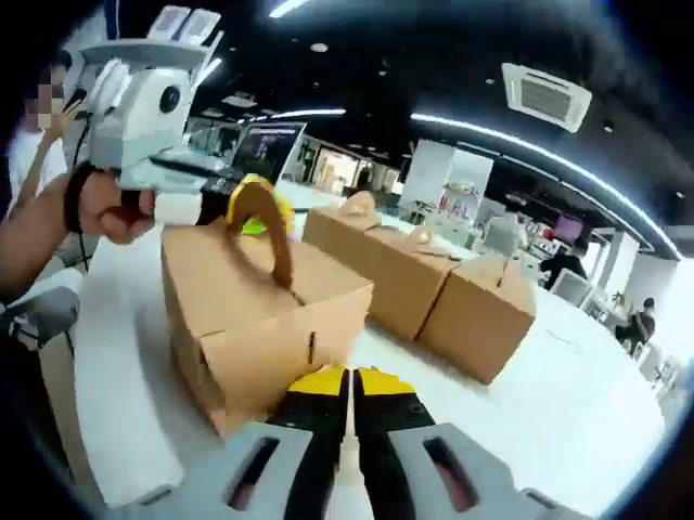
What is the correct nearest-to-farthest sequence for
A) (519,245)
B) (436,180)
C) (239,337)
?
1. (239,337)
2. (519,245)
3. (436,180)

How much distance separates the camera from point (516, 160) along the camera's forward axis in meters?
3.399

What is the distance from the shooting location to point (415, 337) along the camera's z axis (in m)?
0.225

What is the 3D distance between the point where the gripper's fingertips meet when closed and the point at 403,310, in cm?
10.5

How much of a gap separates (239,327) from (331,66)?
12.698 ft

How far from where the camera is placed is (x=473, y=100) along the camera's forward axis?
221.5 centimetres

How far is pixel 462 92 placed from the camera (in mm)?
2165

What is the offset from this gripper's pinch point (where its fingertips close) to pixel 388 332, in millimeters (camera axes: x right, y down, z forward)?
(29, 19, 105)

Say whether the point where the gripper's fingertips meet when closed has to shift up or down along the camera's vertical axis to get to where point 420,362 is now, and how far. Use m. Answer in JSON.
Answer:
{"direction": "down", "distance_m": 0.041}

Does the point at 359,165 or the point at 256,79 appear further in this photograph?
the point at 359,165

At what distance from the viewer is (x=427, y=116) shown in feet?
10.674

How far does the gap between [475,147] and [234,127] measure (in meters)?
5.433

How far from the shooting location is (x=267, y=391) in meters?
0.090

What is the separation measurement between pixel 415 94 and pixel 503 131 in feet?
4.924

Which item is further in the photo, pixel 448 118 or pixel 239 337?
pixel 448 118

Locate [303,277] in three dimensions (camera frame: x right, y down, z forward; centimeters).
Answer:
(-2.4, 0.8, 11.4)

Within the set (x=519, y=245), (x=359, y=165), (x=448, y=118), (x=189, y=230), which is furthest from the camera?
(x=359, y=165)

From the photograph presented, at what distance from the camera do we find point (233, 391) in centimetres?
7.3

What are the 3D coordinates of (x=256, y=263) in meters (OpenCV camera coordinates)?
(-0.047, 0.001, 0.109)

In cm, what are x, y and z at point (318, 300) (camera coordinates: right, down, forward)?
(-1.4, 1.7, 9.9)

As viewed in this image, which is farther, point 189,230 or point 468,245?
point 468,245

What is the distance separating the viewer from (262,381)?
8.5cm

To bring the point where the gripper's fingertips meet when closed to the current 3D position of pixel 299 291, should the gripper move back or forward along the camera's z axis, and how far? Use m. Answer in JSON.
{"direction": "back", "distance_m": 0.027}

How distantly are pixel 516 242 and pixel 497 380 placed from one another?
255.8cm

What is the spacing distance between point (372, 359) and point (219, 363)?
0.490 ft

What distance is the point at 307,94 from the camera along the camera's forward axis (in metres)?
3.633

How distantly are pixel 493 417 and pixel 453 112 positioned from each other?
3.949 m
